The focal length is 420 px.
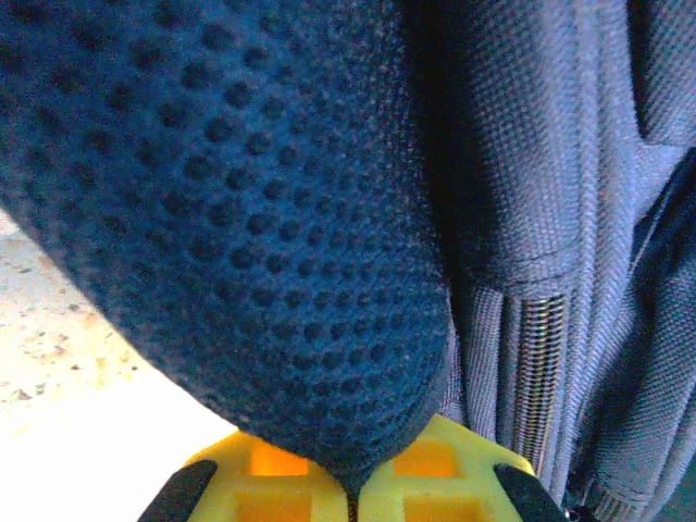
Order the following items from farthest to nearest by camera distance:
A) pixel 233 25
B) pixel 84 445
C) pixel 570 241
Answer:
pixel 84 445 → pixel 570 241 → pixel 233 25

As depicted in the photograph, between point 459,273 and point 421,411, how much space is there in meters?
0.025

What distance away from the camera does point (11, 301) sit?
0.074m

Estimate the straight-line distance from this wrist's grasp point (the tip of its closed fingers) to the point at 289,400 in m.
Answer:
0.045

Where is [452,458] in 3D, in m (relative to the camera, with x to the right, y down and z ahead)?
(0.016, 0.031, 0.065)

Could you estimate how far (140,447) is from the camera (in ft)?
0.314

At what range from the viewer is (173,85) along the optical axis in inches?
1.41

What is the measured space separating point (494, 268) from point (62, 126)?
0.060 metres

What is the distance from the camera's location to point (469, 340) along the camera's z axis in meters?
0.087

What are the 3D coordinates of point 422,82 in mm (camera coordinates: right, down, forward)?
(11, -25, 60)

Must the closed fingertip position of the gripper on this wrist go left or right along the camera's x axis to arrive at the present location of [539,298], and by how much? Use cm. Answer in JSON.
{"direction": "right", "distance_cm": 3.1}

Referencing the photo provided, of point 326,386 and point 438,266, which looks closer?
point 326,386

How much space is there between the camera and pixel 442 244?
7.4 centimetres

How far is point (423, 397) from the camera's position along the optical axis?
6.7 centimetres

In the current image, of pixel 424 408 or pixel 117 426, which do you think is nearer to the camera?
pixel 424 408

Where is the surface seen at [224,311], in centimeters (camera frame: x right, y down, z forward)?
(-1.3, 0.5, 4.4)

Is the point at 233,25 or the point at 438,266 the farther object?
the point at 438,266

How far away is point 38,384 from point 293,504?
5.6cm

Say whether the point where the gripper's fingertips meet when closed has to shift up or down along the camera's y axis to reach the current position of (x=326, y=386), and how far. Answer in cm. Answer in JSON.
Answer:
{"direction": "up", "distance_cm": 1.9}

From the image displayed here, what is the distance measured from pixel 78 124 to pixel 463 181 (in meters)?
0.049

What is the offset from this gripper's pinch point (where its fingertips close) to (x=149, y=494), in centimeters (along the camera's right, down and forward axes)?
(-4.8, 2.1, 0.6)

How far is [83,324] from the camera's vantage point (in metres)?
0.083

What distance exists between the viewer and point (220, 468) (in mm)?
61

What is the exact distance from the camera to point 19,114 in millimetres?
34

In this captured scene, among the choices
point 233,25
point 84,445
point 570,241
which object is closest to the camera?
point 233,25

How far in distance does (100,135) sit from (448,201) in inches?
1.99
